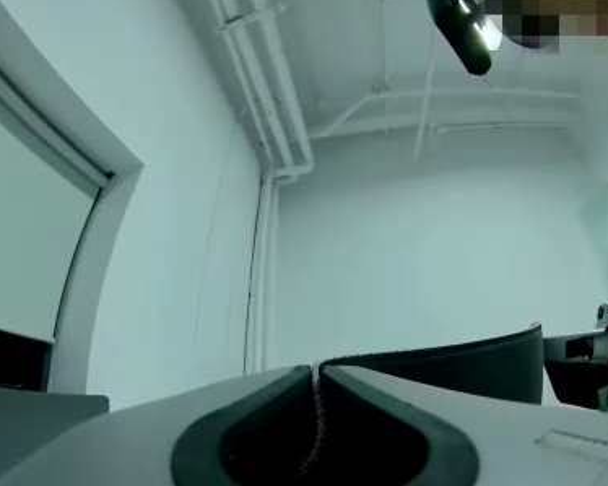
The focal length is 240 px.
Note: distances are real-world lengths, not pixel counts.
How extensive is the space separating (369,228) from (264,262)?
3.143ft

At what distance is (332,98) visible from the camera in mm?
2339

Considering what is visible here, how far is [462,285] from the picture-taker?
5.670ft

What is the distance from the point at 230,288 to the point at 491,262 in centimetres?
204.4

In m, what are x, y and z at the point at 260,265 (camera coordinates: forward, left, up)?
(1.749, 0.312, -0.164)

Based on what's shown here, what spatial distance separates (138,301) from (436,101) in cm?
296.1

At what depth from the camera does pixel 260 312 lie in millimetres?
1578

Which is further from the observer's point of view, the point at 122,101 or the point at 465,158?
the point at 465,158

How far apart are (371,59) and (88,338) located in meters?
2.749

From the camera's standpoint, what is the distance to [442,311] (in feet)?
5.512

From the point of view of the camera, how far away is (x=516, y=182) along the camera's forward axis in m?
1.995

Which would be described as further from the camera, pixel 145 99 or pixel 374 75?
pixel 374 75

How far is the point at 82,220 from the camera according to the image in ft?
2.329

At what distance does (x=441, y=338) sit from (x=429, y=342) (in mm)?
93

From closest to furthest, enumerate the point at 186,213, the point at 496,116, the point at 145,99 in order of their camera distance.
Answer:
the point at 145,99, the point at 186,213, the point at 496,116

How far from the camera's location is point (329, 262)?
2.014 m

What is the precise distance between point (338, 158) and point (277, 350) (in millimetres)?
1968

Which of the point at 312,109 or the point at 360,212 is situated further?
the point at 312,109

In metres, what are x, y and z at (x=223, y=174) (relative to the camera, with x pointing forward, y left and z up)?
(1.447, 0.496, 0.423)

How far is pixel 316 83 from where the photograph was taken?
2188 mm

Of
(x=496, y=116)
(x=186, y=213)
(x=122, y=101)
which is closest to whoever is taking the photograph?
(x=122, y=101)

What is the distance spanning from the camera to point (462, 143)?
2.330 metres

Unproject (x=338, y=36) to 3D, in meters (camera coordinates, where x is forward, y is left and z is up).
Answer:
(1.765, -0.297, 1.811)
